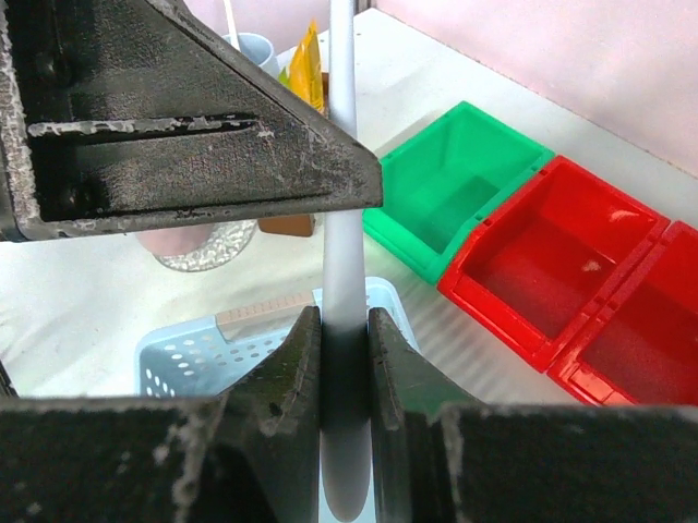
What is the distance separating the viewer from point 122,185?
11.3 centimetres

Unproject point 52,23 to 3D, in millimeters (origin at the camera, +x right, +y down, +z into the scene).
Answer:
(-68, -55, 107)

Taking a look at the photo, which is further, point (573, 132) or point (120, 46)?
point (573, 132)

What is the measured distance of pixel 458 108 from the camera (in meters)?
0.511

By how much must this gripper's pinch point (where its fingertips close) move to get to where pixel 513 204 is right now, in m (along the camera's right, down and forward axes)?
(0.152, -0.071, 0.283)

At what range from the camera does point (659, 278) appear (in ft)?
1.484

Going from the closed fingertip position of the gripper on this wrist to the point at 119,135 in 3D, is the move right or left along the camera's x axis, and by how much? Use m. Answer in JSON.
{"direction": "left", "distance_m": 0.053}

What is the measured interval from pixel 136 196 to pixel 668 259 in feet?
1.550

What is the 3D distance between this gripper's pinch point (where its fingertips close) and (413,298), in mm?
327

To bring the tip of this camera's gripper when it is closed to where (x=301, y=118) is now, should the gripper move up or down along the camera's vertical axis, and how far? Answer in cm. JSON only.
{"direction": "up", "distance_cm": 5.2}

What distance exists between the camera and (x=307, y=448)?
0.075 metres

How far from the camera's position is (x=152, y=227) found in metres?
0.110

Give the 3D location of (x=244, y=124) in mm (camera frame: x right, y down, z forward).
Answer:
(-25, -33, 112)

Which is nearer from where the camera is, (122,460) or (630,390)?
(122,460)

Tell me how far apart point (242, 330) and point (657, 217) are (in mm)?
378

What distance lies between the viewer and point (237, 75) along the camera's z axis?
0.111 metres

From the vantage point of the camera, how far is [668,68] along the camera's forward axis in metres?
0.525

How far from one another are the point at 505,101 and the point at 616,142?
151 mm

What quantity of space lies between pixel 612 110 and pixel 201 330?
568mm

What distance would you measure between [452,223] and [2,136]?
46.0cm

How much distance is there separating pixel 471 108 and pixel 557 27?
204mm

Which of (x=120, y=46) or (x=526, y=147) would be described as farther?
(x=526, y=147)

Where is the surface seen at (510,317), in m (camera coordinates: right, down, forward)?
(0.140, 0.049, 0.404)

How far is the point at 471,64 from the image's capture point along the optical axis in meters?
0.695

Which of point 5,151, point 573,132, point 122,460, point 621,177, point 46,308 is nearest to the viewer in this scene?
point 122,460

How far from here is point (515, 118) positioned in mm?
626

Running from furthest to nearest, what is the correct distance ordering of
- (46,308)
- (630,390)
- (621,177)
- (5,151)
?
1. (621,177)
2. (46,308)
3. (630,390)
4. (5,151)
